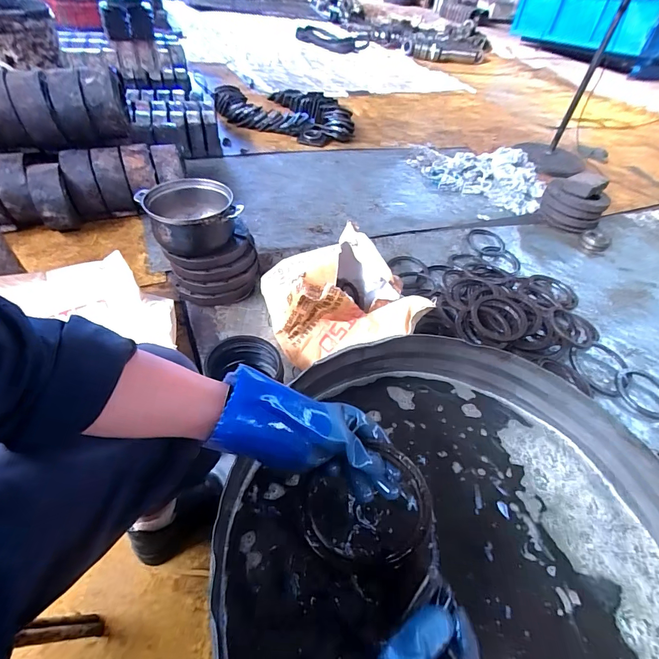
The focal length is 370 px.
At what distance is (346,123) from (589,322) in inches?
50.84

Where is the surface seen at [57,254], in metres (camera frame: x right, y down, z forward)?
(-0.812, -0.224, 1.103)

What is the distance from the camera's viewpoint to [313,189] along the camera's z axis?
1.433m

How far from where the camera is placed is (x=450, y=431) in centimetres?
55.7

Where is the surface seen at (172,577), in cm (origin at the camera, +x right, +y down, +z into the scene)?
(-27.4, 43.2, 64.3)

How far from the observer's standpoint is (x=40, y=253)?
42.95 inches

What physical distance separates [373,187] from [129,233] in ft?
3.013

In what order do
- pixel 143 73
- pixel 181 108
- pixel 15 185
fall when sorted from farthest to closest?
pixel 143 73, pixel 181 108, pixel 15 185

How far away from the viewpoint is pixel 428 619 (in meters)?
0.313

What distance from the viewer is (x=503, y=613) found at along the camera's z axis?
411 mm

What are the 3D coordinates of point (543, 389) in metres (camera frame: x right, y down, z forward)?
(0.315, 0.088, 0.544)

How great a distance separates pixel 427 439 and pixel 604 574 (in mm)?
252

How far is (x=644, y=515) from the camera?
1.606 feet

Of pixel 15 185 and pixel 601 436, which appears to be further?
pixel 15 185

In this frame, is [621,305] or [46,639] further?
[621,305]

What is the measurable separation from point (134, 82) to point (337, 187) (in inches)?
44.25

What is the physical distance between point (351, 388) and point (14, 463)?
0.411 metres

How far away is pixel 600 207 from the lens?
1.288m

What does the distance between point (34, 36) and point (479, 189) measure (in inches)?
65.54

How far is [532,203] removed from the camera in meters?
1.478

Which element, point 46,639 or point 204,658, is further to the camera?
point 204,658

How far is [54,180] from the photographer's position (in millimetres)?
1062

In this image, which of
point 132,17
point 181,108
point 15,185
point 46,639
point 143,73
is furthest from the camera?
point 132,17
